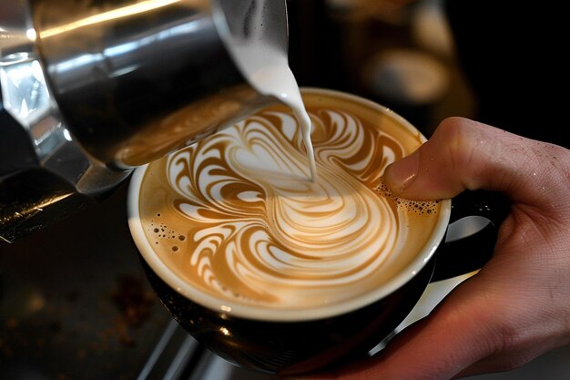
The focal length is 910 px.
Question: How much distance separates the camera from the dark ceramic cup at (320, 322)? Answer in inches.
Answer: roughly 11.0 inches

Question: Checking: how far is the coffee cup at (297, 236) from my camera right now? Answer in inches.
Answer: roughly 12.3 inches

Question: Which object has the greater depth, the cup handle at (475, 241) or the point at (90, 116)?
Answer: the cup handle at (475, 241)

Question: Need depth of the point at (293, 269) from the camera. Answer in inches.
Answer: roughly 11.8 inches

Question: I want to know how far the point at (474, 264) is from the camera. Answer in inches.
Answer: roughly 12.9 inches

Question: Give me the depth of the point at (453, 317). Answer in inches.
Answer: roughly 12.3 inches

